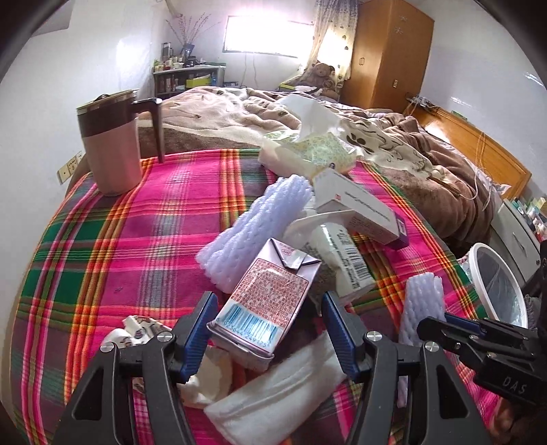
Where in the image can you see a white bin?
[498, 284]

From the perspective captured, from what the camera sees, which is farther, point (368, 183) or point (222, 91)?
point (222, 91)

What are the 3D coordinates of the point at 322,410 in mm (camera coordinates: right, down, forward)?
(34, 114, 104)

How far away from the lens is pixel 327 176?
0.16m

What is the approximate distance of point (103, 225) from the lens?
0.18 metres

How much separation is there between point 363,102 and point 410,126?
0.82 meters

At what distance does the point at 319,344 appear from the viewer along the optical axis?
11.3cm

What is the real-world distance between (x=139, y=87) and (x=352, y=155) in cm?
202.3

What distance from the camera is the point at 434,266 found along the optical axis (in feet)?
0.68

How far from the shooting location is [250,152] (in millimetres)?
321

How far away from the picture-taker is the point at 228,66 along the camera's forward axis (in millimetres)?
1755

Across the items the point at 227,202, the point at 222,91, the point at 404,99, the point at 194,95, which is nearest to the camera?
the point at 227,202

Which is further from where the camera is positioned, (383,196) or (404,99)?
(404,99)

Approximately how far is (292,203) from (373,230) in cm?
8.4

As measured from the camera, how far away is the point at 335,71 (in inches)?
69.29

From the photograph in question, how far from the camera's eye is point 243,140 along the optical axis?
50.1 centimetres

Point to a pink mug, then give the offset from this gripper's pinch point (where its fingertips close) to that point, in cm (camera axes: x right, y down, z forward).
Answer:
(113,148), offset (-18.6, -14.4, 4.8)

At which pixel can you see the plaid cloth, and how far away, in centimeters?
[137,239], 17.7 centimeters

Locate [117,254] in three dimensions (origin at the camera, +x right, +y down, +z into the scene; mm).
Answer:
(-147, 13, 161)

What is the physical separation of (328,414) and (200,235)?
7.33 inches
